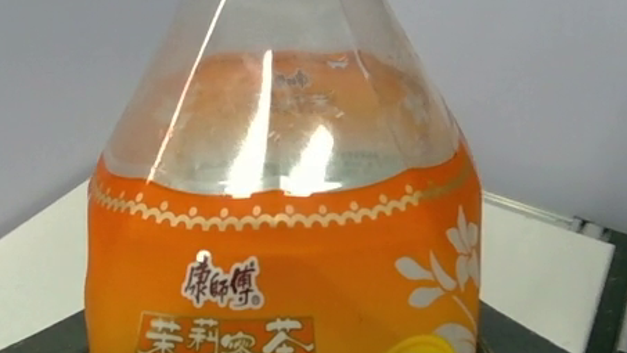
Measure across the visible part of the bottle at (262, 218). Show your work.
Real size ≈ 5.6 cm
Endpoints: (89, 218), (479, 218)
Apparent size = 479 − 89 = 390 px
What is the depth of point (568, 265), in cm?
76.3
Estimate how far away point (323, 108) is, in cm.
8.0
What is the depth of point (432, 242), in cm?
7.9
